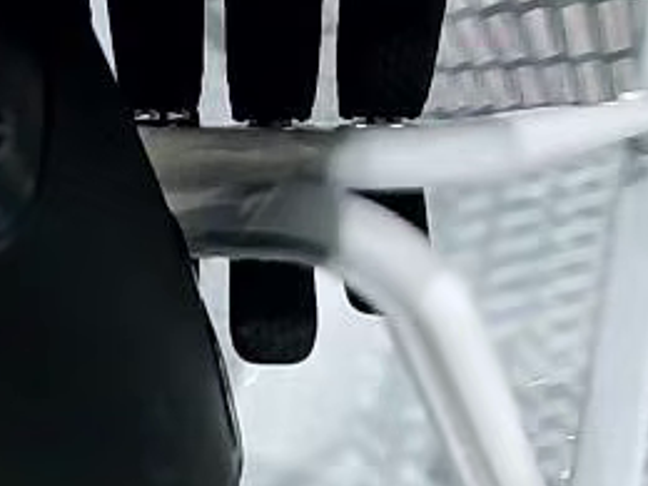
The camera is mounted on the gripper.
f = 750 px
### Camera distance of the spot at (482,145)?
about 12.2 cm

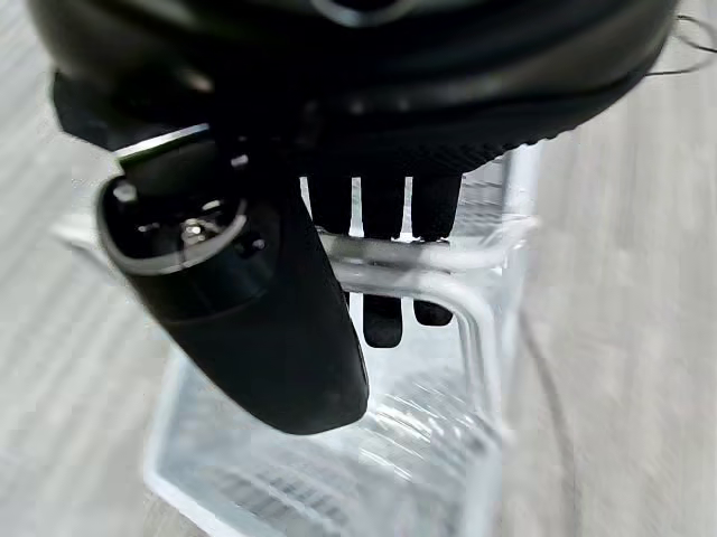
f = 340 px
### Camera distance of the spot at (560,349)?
about 60.6 cm

